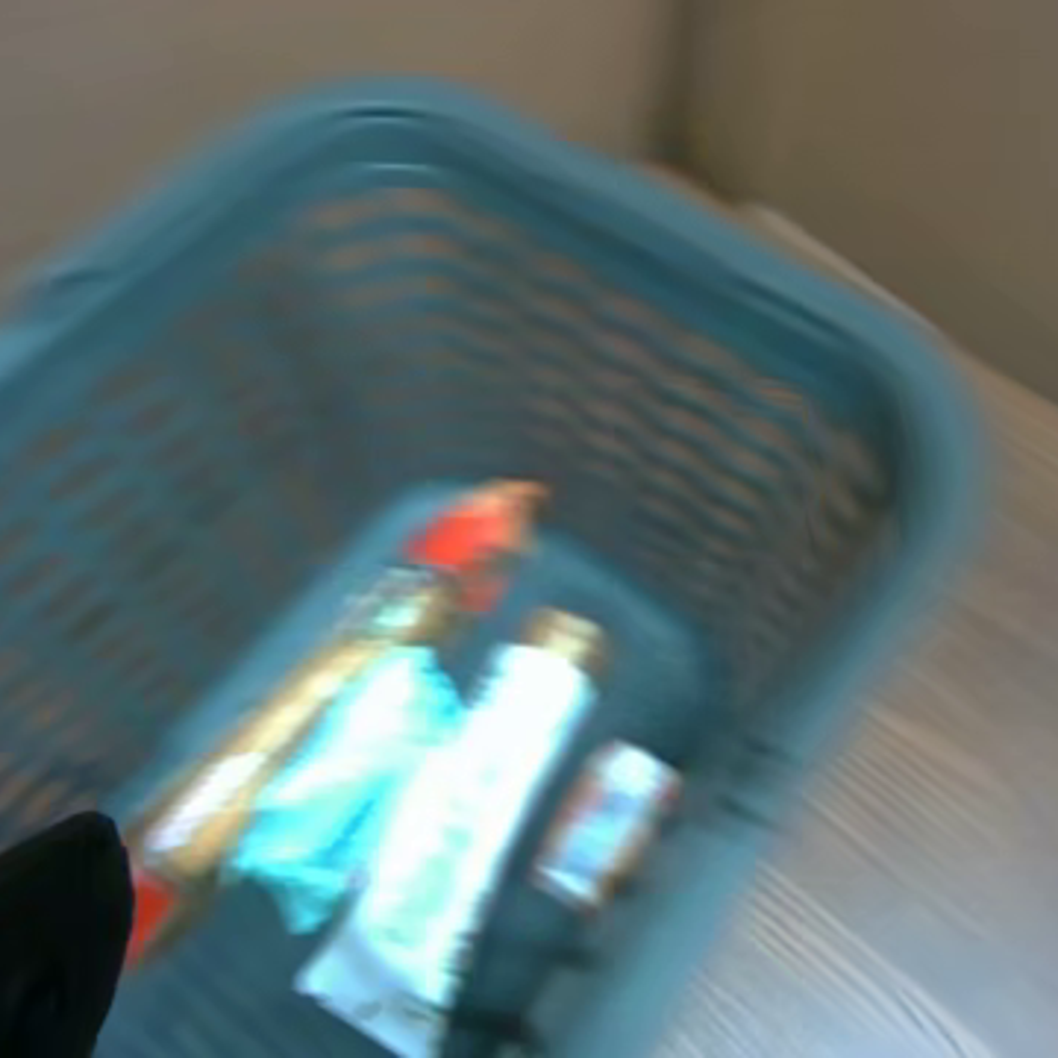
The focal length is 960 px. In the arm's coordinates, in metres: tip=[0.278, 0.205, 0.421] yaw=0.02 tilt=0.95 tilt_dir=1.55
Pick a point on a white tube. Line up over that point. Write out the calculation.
White tube: at (489, 800)
Going straight down, the gripper lands at: (557, 1010)
Offset right in the picture ≈ -0.037 m
Offset up in the picture ≈ 0.090 m
Picture right, in the arm's axes = (cos(yaw), sin(yaw)) = (cos(0.02), sin(0.02)) = (1.000, 0.020)
Picture up, in the arm's axes = (-sin(yaw), cos(yaw)) = (-0.020, 1.000)
Move = offset right × picture right + offset up × picture up = -0.037 × (1.000, 0.020) + 0.090 × (-0.020, 1.000) = (-0.039, 0.089) m
New position = tip + move = (0.278, 0.205) + (-0.039, 0.089) = (0.239, 0.294) m
Distance to move = √((-0.039)² + 0.089²) = 0.097 m
Lined up before moving (within 0.02 m)? 0.097 ≥ 0.02, so no
